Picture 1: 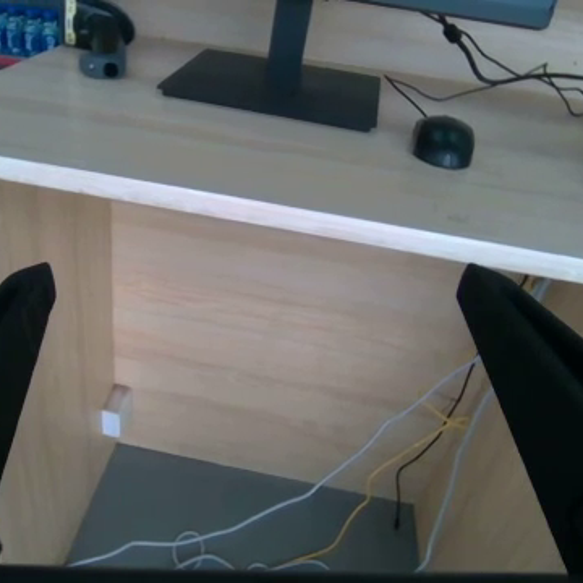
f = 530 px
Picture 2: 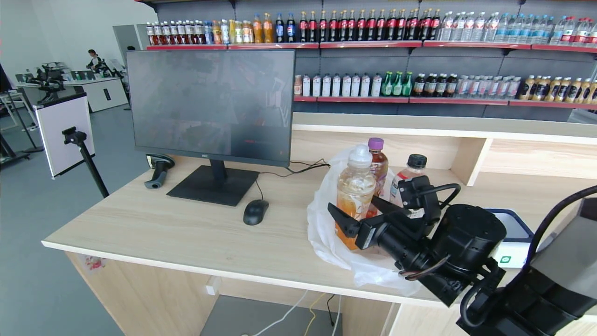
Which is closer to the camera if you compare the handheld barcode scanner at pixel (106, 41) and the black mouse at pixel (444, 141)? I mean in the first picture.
the black mouse
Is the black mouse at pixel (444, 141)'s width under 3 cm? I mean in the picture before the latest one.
no
